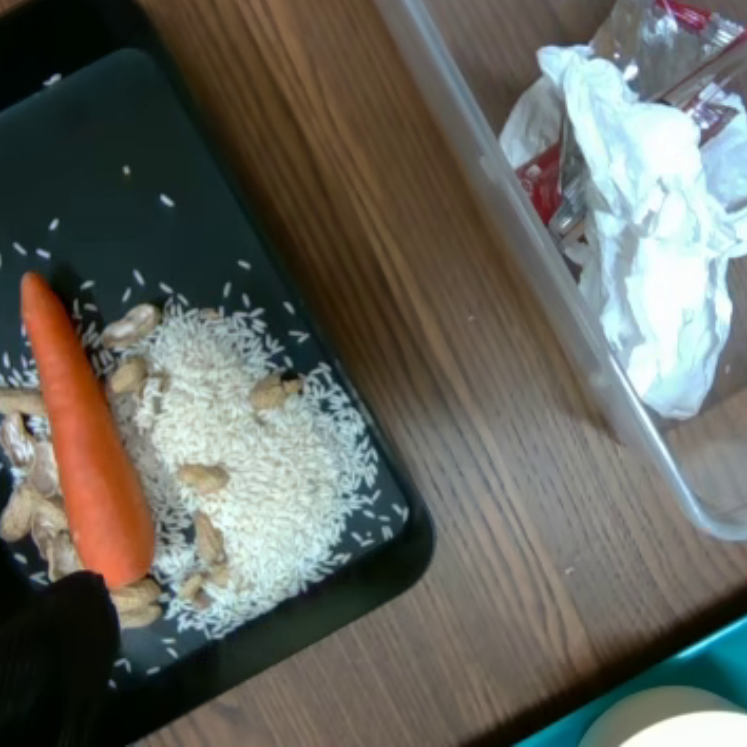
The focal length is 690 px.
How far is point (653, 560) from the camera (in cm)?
32.7
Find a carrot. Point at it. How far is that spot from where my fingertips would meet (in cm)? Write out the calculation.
Where the fingertips would meet: at (437, 611), depth ~ 9.5 cm
Carrot: at (100, 484), depth ~ 27.9 cm
Ahead = object depth - fingertip depth = 27.9 - 9.5 = 18.4 cm
Right of the fingertips ~ -14.0 cm
Down from the fingertips ~ 1.3 cm
Total distance = sqrt(ahead**2 + right**2 + down**2) = sqrt(18.4**2 + (-14.0)**2 + 1.3**2) = 23.2 cm
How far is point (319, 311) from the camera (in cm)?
30.7
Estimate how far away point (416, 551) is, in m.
0.31
